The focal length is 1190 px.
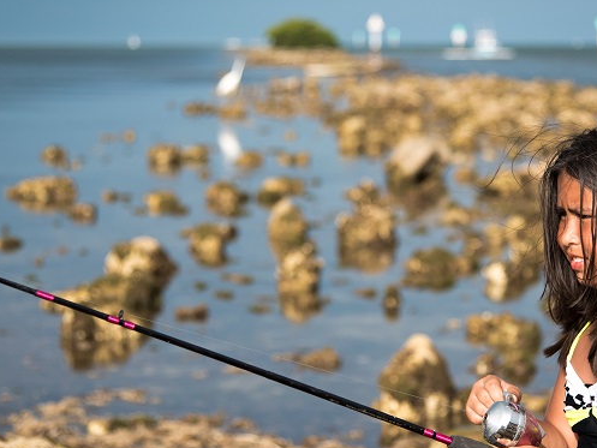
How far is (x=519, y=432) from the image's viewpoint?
2.88 metres

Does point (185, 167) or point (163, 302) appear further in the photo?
point (185, 167)

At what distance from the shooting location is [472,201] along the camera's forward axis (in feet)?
60.1

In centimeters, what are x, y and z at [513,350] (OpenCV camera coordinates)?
(171, 100, 942)

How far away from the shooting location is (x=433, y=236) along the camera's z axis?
15316 mm

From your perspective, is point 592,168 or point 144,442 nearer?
point 592,168

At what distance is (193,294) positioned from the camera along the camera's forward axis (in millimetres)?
11713

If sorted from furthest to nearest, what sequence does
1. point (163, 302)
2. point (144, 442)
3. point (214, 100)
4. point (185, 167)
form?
point (214, 100) > point (185, 167) > point (163, 302) > point (144, 442)

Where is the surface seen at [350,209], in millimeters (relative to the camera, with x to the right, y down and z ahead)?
(757, -211, 17405)

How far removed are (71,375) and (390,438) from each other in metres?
2.72

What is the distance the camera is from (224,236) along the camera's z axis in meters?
14.3

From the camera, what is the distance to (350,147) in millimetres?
26867

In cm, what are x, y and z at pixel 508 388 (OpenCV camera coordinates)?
(56, 44, 314)

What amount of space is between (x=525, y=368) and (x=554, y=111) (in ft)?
88.4

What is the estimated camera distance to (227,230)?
14.7 m

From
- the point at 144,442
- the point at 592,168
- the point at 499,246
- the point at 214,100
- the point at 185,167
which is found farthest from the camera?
the point at 214,100

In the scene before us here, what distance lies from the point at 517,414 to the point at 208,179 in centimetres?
1867

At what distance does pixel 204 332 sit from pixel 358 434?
282 cm

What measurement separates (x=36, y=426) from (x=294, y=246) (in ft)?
21.0

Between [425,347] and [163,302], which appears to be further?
[163,302]

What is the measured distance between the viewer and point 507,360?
913 centimetres

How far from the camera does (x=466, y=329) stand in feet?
33.5

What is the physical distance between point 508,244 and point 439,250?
4.55 ft
